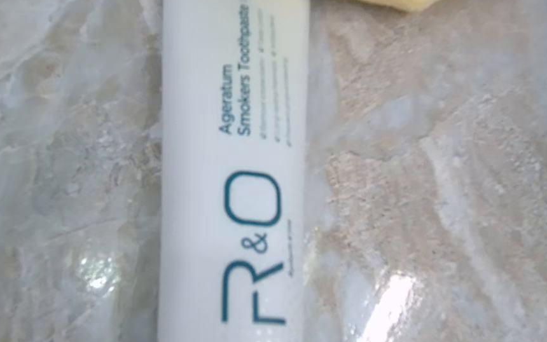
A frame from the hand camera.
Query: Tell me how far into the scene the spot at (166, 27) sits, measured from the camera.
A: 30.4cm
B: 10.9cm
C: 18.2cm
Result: B
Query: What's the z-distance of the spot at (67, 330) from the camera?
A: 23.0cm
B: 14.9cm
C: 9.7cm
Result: C
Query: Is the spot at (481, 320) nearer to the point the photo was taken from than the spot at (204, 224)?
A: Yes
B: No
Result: B
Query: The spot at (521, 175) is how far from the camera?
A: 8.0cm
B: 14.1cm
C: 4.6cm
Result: B
